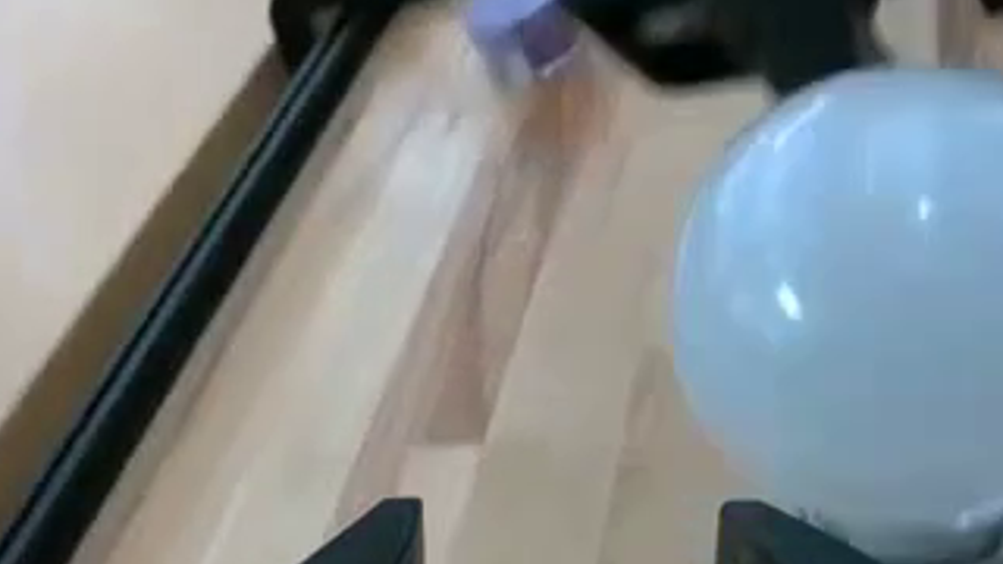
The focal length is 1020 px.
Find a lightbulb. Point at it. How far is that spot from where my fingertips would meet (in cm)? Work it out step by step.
Where the fingertips would meet: pixel (576, 544), depth ~ 11.0 cm
Lightbulb: pixel (916, 261), depth ~ 12.6 cm
Forward = object depth - fingertip depth = 12.6 - 11.0 = 1.6 cm
Right of the fingertips ~ 4.4 cm
Down from the fingertips ~ -3.2 cm
Straight-line distance = sqrt(forward**2 + right**2 + down**2) = sqrt(1.6**2 + 4.4**2 + (-3.2)**2) = 5.7 cm
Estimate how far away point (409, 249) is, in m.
0.41
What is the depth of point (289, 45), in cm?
58.8
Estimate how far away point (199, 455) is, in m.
0.37
